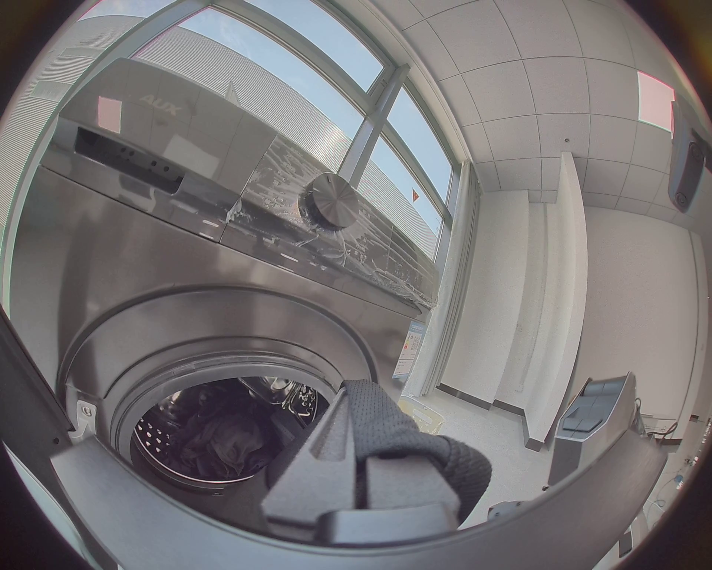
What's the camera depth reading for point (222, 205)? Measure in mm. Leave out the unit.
125
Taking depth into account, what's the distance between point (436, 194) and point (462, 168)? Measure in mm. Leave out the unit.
755
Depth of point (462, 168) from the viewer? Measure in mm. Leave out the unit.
1956
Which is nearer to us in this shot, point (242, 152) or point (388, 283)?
point (242, 152)
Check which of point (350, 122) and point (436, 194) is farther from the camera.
point (436, 194)
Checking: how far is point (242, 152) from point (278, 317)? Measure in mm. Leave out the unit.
155
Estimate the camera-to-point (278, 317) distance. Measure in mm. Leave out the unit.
184
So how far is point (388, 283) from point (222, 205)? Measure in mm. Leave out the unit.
215
